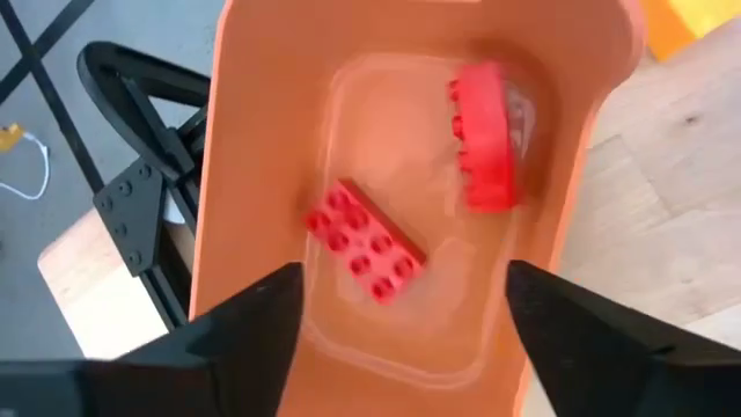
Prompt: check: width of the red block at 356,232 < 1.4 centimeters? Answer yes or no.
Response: No.

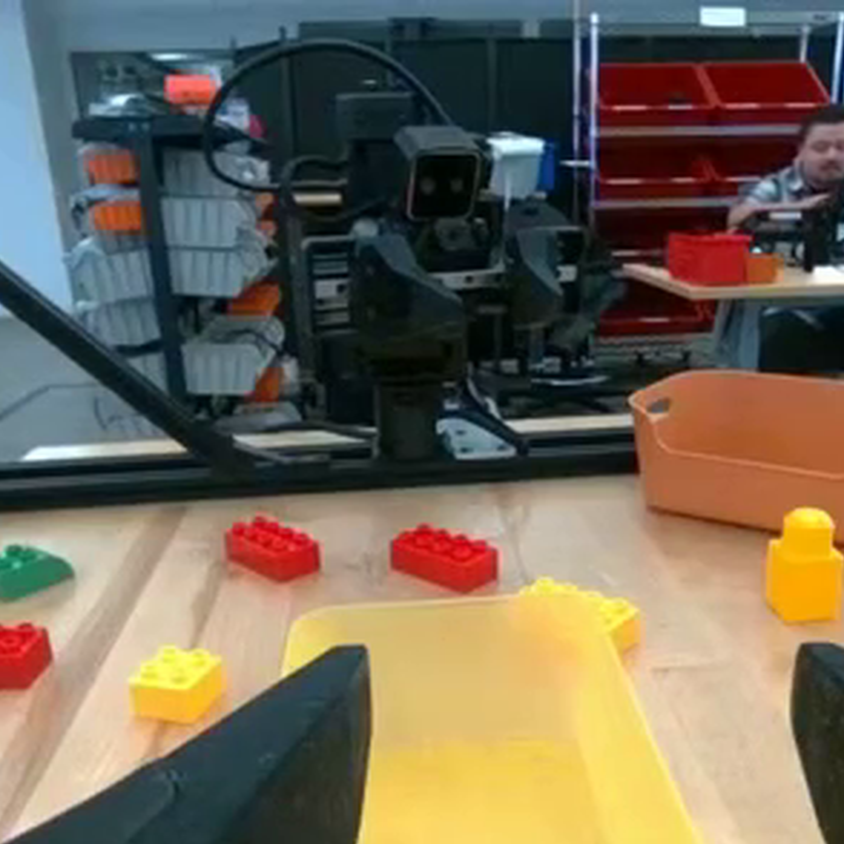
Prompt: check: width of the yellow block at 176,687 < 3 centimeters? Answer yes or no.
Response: No.

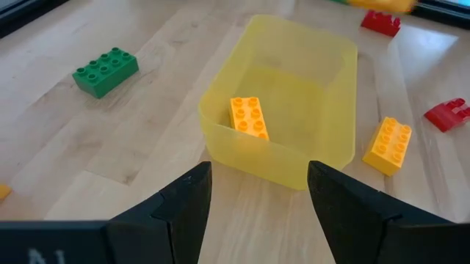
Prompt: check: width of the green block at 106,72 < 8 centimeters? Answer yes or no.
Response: Yes.

